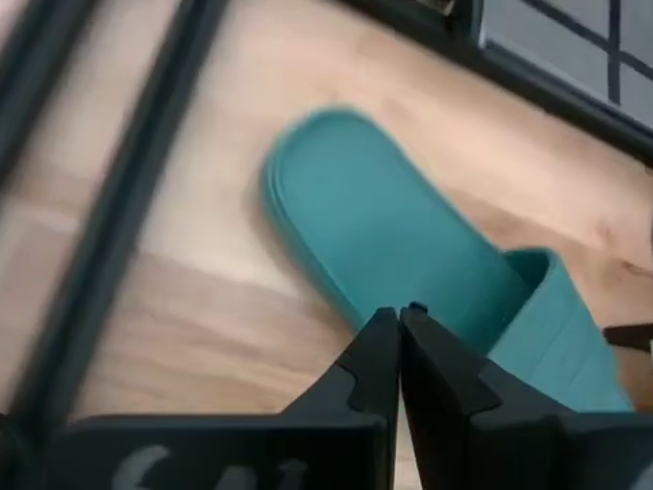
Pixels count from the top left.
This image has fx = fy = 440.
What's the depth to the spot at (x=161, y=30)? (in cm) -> 23.7 centimeters.
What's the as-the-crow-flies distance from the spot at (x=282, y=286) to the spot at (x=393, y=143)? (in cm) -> 9.9 centimeters.
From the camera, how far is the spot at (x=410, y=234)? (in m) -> 0.237 meters.
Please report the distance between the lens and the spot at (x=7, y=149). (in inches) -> 7.6 inches.
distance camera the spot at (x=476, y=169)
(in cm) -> 29.5 centimeters.
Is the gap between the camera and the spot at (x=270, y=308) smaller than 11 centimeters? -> No.
